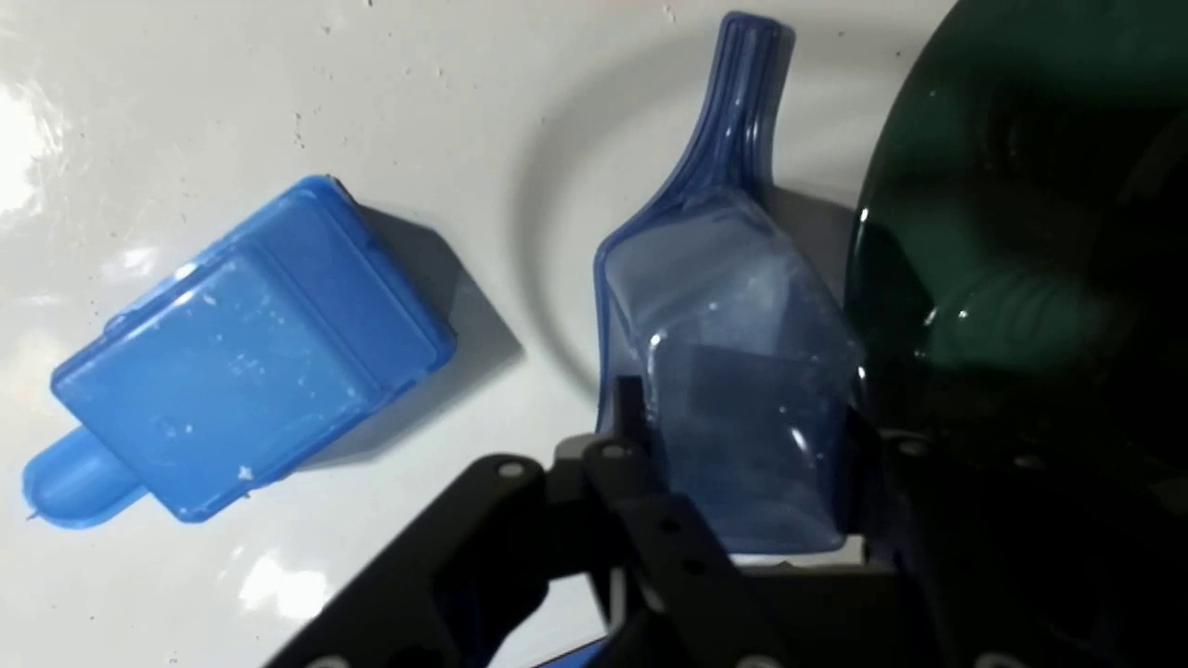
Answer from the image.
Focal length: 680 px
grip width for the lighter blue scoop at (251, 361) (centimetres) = 4.9
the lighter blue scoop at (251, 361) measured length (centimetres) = 12.8
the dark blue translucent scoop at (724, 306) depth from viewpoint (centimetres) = 14.9
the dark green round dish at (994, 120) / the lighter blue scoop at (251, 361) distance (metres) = 0.198
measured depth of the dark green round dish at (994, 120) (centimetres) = 18.6
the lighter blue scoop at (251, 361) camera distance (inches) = 5.8
